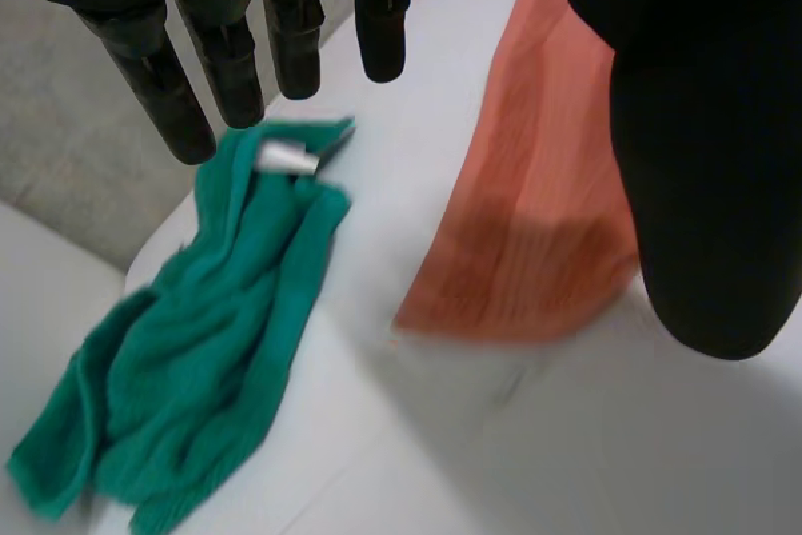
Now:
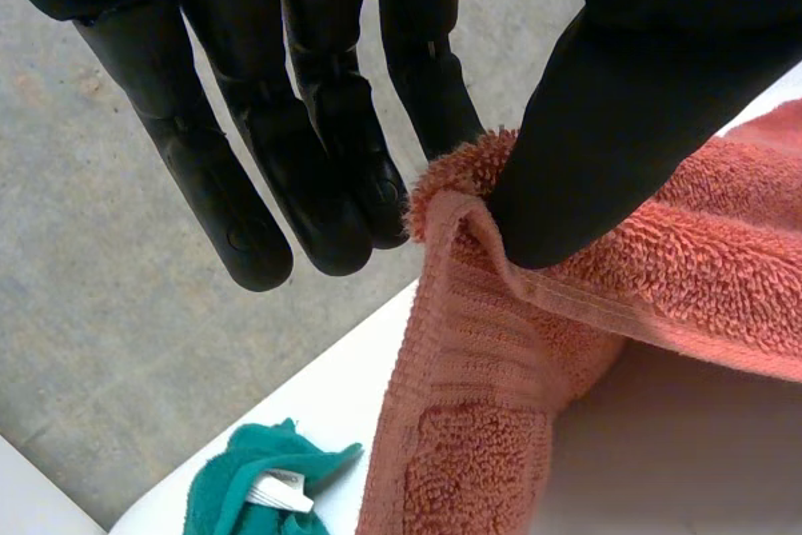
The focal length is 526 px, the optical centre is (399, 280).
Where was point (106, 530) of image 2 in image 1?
[124, 271]
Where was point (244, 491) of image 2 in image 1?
[250, 159]
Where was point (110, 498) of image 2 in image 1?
[118, 246]
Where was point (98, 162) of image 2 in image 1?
out of view
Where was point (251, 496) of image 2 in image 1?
[258, 162]
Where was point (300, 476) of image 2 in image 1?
[301, 143]
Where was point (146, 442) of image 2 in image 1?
[136, 189]
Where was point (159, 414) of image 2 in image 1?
[141, 160]
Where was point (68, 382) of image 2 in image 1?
[36, 135]
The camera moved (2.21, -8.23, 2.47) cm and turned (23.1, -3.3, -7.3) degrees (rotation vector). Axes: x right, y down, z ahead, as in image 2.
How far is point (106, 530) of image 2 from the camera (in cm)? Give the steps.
In image 1: (124, 271)
Lens distortion: small
Corrected for the turn = (124, 271) rotated by (-23.1, 3.3, 7.3) degrees = (135, 454)
Shift in y = 454 - 530 = -76 px
Pixels from centre = 454 - 280 = 174 px
Depth = (focal length * move down - pixels from centre * move ahead) / shift = (526 * (-8.23) - 174 * 2.47) / (-76) = (-4328.98 - 429.78) / (-76) = -4758.76 / (-76) = 62.6 cm
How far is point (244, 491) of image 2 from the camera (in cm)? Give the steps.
In image 1: (250, 159)
Lens distortion: small
Corrected for the turn = (250, 159) rotated by (-23.1, 3.3, 7.3) degrees = (287, 358)
Shift in y = 358 - 491 = -133 px
Pixels from centre = 358 - 280 = 78 px
Depth = (focal length * move down - pixels from centre * move ahead) / shift = (526 * (-8.23) - 78 * 2.47) / (-133) = (-4328.98 - 192.66) / (-133) = -4521.64 / (-133) = 34.0 cm
